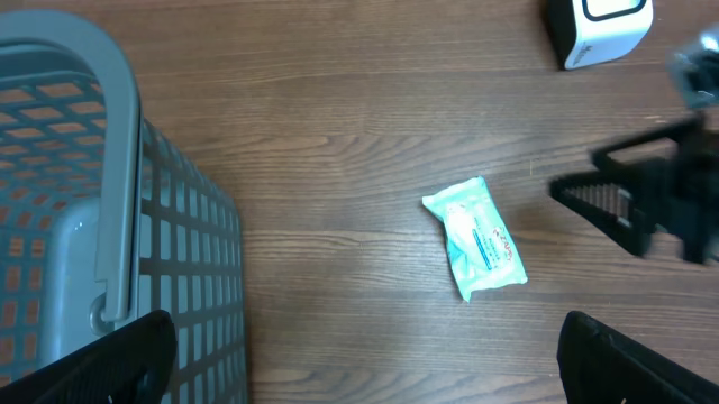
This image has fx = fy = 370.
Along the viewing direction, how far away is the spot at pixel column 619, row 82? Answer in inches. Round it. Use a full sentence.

The spot at pixel column 619, row 82 appears at a camera distance of 18 inches.

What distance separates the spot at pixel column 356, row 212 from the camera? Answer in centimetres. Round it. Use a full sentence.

The distance from the camera to the spot at pixel column 356, row 212 is 45 centimetres.

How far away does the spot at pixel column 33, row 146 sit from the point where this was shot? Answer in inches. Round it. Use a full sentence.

Seen from the camera, the spot at pixel column 33, row 146 lies at a depth of 12 inches.

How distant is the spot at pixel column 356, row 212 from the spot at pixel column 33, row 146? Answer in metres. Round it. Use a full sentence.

The spot at pixel column 356, row 212 lies at a distance from the spot at pixel column 33, row 146 of about 0.32 metres.

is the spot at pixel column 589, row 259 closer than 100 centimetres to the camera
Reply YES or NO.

YES

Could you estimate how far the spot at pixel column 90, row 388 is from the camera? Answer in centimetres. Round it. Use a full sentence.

The spot at pixel column 90, row 388 lies at roughly 7 centimetres from the camera.

